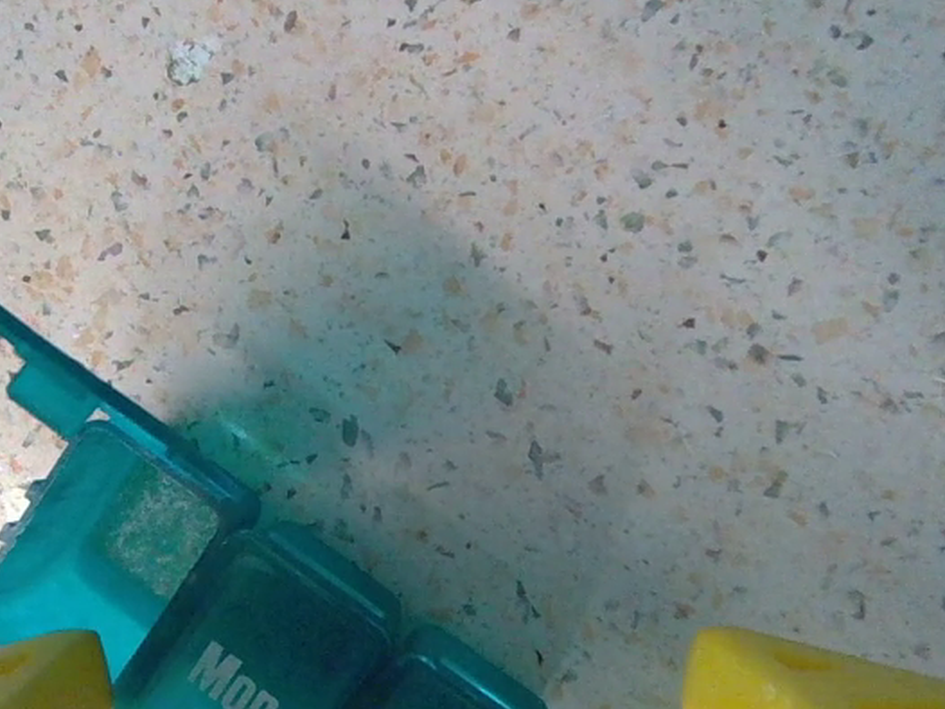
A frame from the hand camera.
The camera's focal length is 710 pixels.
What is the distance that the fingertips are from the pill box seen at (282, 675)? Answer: 16 mm
